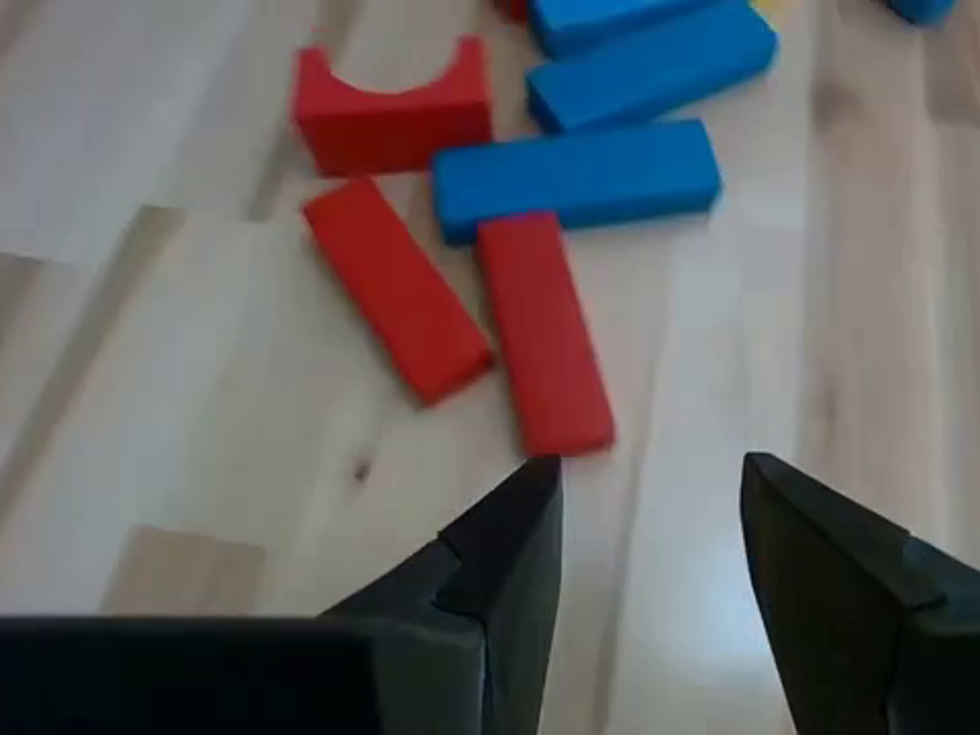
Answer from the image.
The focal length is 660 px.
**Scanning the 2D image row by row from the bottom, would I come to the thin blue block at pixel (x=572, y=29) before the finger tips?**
No.

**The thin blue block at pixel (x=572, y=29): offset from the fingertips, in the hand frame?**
The gripper-frame move from the fingertips to the thin blue block at pixel (x=572, y=29) is 1.7 centimeters left, 8.8 centimeters up and 16.7 centimeters forward.

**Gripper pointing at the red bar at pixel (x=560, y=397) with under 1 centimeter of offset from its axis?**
no

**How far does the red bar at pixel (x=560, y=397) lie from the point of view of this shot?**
The picture puts the red bar at pixel (x=560, y=397) at a depth of 18.1 centimeters.

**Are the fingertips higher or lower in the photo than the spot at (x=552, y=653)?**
The fingertips are higher in the photo.

